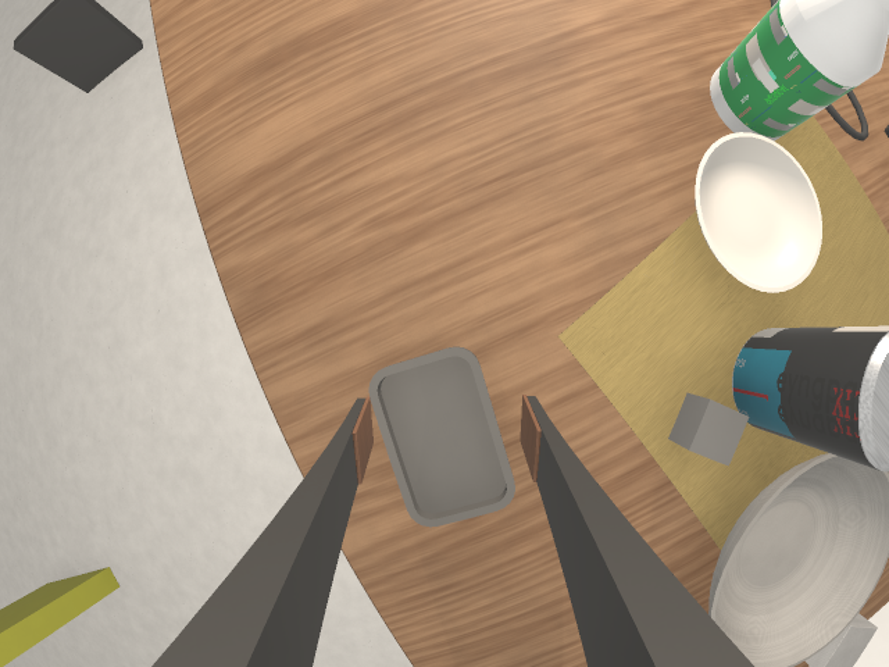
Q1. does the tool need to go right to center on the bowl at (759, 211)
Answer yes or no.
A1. Yes.

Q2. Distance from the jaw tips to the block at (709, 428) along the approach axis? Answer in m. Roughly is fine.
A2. 0.07m.

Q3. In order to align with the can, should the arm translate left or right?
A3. Right.

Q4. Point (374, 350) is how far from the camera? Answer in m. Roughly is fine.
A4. 0.27m.

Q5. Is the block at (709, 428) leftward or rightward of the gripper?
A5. Right.

